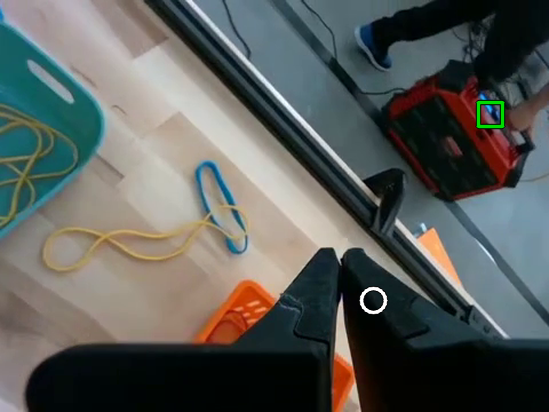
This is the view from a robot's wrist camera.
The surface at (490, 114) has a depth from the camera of 132 cm.
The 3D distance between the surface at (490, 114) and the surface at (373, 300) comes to 152 cm.
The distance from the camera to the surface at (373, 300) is 7 cm.
